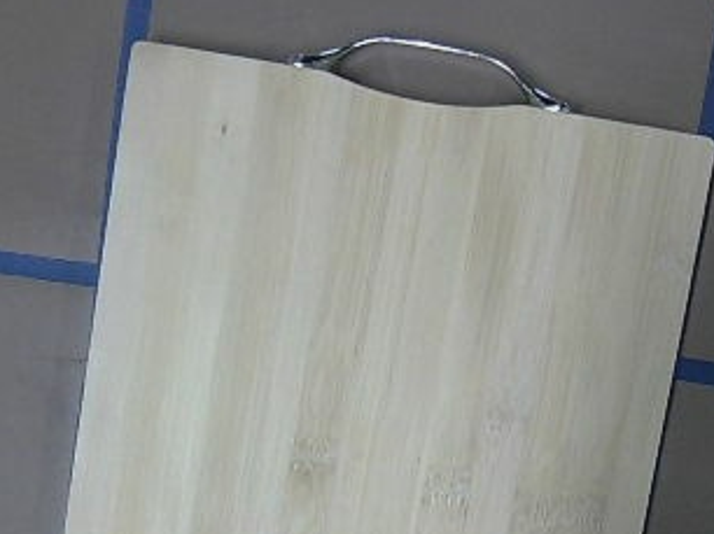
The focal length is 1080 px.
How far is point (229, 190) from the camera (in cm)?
45.1
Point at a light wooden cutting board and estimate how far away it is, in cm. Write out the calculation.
Location: (383, 336)
Endpoints: (81, 425), (642, 521)
Apparent span = √((642 − 81)² + (521 − 425)²) = 569 px
Actual span ≈ 24.3 cm
Depth = focal length × actual span / apparent span = 1080 × 24.3 / 569 = 46.1 cm
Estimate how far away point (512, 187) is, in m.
0.446
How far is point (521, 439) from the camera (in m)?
0.456
